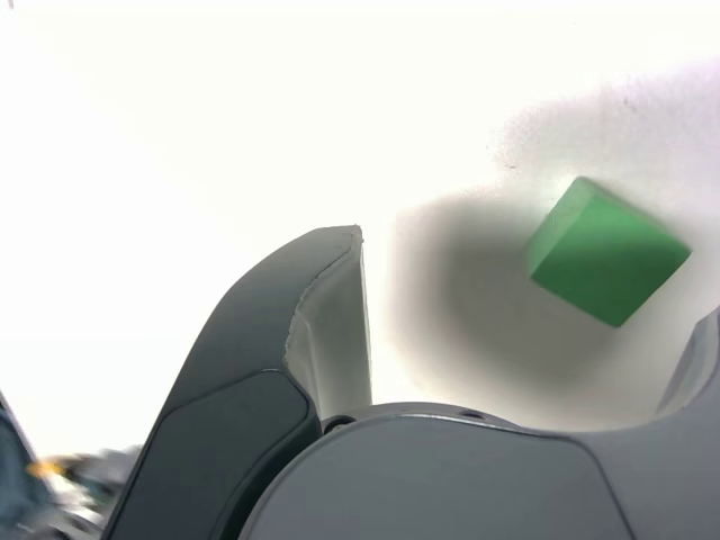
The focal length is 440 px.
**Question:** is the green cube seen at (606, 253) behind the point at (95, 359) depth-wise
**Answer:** No.

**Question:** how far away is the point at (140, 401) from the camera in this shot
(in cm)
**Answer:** 34.5 centimetres.

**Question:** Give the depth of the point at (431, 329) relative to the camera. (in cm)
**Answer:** 24.1 centimetres.

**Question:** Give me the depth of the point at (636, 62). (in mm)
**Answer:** 168 millimetres.

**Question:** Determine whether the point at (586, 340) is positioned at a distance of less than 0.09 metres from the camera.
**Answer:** No.

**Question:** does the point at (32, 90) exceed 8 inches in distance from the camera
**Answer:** Yes.

